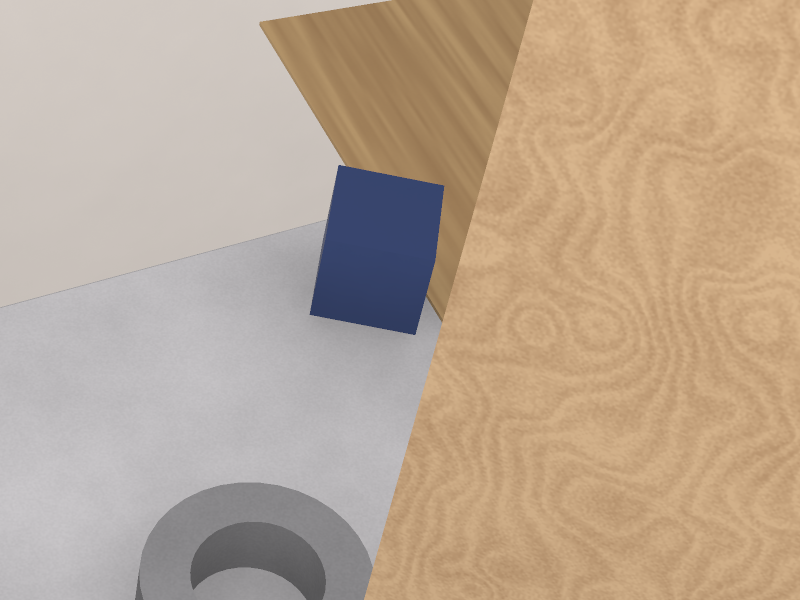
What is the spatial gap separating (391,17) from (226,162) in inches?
16.25

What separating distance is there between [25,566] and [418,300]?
13.1 centimetres

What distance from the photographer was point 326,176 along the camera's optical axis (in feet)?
3.597

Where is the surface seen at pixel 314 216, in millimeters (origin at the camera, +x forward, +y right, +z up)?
(1117, -48, 47)

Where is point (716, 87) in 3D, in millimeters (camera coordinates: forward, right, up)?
(248, 40, 27)

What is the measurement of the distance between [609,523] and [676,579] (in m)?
0.015

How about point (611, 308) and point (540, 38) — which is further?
point (611, 308)

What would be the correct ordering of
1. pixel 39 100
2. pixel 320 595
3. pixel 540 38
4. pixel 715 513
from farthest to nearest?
pixel 39 100 > pixel 320 595 > pixel 715 513 > pixel 540 38

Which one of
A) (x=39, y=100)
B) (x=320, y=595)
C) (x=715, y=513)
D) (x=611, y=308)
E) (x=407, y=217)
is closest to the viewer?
(x=611, y=308)

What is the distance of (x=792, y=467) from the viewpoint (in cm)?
28.7

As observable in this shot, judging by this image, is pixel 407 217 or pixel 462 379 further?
pixel 407 217

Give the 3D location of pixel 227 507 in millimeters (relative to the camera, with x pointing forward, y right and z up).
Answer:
(474, -41, -50)

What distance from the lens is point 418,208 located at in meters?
0.539

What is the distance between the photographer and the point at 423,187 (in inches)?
21.46

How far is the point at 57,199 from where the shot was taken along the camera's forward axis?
99.9cm

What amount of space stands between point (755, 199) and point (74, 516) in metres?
0.272

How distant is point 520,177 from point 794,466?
6.1 cm

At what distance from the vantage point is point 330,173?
1096 mm

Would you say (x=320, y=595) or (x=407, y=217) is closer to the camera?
(x=320, y=595)

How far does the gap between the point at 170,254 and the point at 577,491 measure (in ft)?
2.582

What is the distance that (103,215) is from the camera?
1.026m

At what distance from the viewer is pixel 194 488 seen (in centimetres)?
50.0

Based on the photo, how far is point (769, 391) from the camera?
10.97 inches
